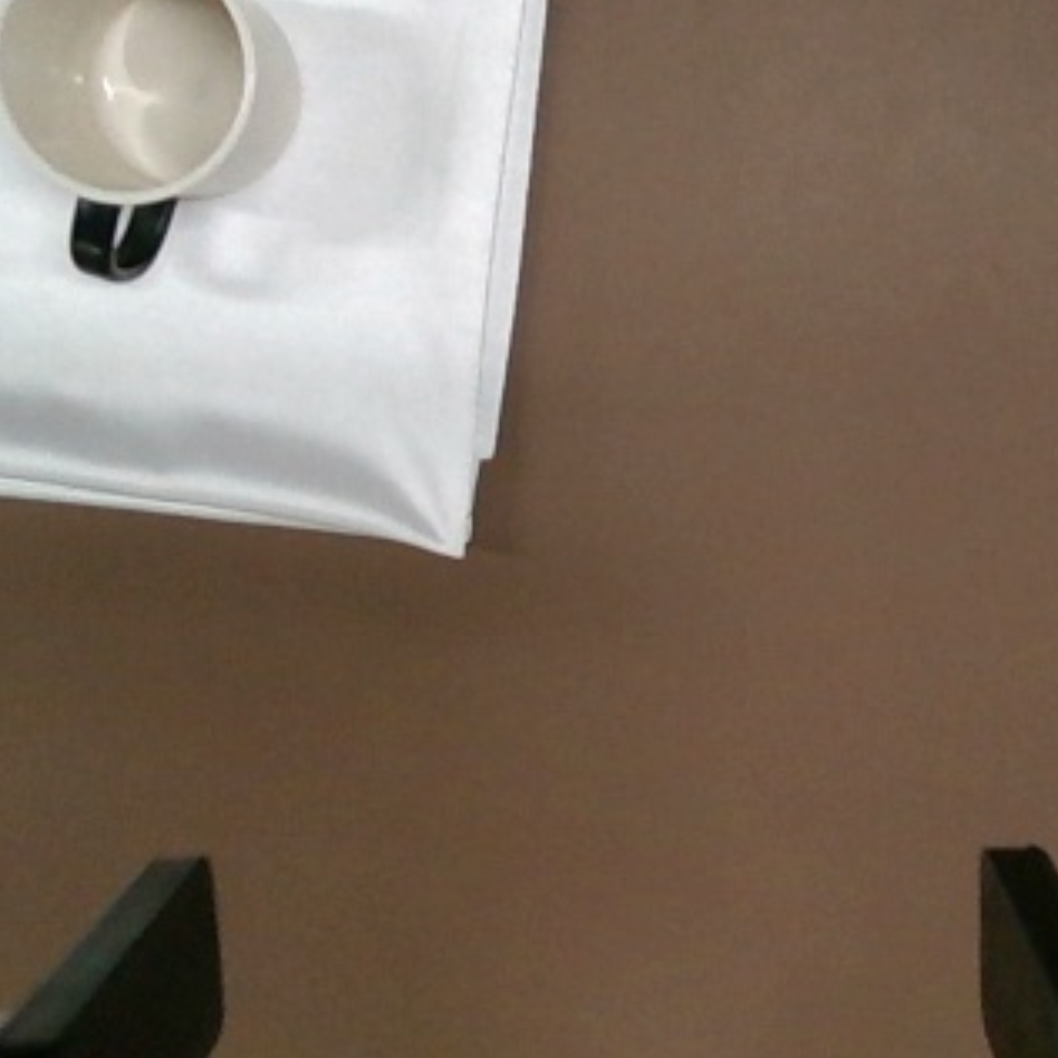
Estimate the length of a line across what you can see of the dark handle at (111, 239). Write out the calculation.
Real span ~ 3.5 cm
Opposite edges: (71, 238), (161, 241)
Apparent span = sqrt((161 - 71)**2 + (241 - 238)**2) = 90 px
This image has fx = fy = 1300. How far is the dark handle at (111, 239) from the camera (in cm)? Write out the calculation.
Depth = focal length * real span / apparent span = 1300 * 3.5 / 90 = 50.6 cm
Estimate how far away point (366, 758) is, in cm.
57.5
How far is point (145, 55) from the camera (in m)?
0.532
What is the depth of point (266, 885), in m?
0.581
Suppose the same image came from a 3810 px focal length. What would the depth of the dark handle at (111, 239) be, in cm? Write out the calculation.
Depth = focal length * real span / apparent span = 3810 * 3.5 / 90 = 148.2 cm
